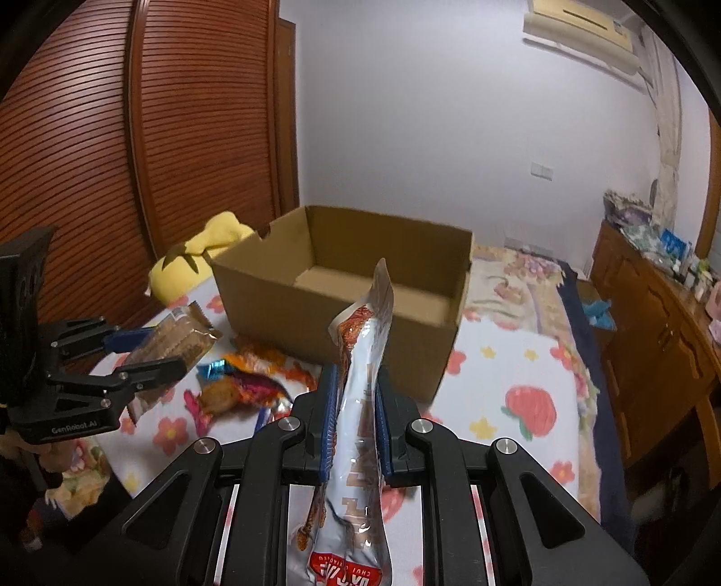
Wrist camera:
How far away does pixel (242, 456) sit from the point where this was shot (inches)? about 2.6 inches
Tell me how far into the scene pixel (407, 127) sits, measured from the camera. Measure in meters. about 1.717 meters
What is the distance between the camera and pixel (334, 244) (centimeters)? about 50.9 centimeters
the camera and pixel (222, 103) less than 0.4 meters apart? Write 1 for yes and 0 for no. 0
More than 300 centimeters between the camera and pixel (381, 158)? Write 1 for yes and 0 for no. 0
